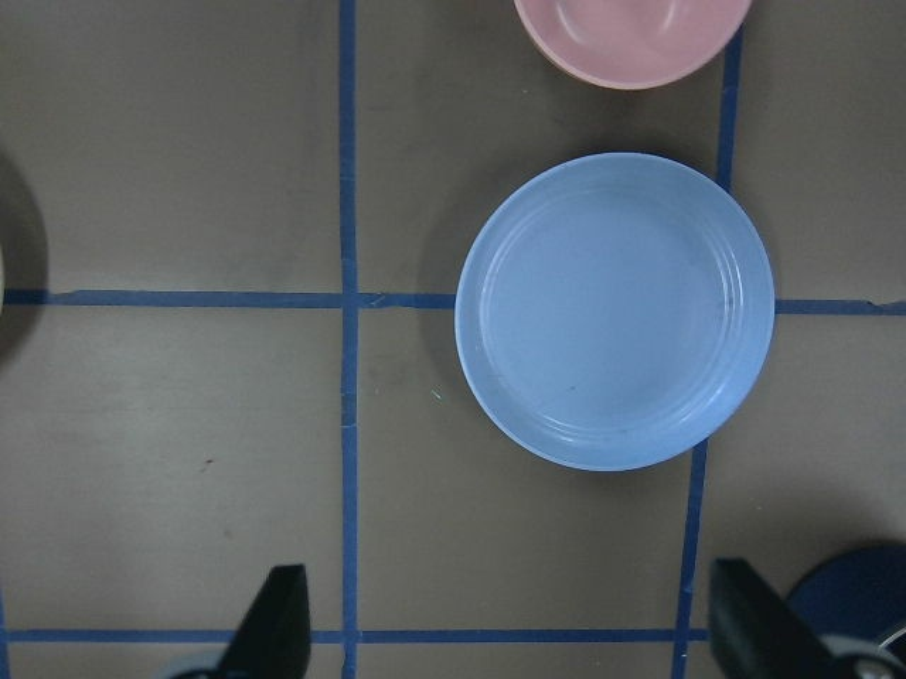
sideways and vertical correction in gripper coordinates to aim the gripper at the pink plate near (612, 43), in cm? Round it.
8 cm to the right, 22 cm up
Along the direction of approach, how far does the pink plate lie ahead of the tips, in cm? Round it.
26 cm
